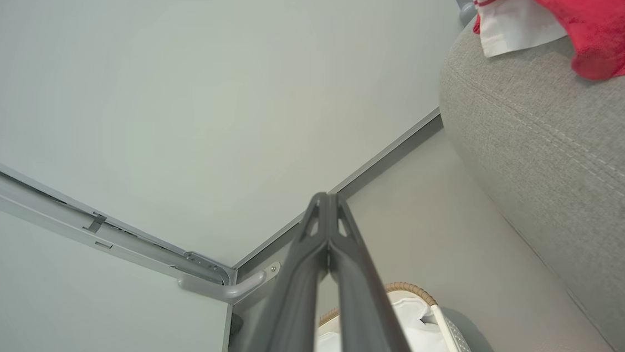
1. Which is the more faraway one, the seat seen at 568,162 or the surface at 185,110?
surface at 185,110
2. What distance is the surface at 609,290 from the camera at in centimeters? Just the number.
17
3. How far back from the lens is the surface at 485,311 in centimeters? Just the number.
43
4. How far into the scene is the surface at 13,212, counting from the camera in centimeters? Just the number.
55
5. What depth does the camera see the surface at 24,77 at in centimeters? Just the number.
51
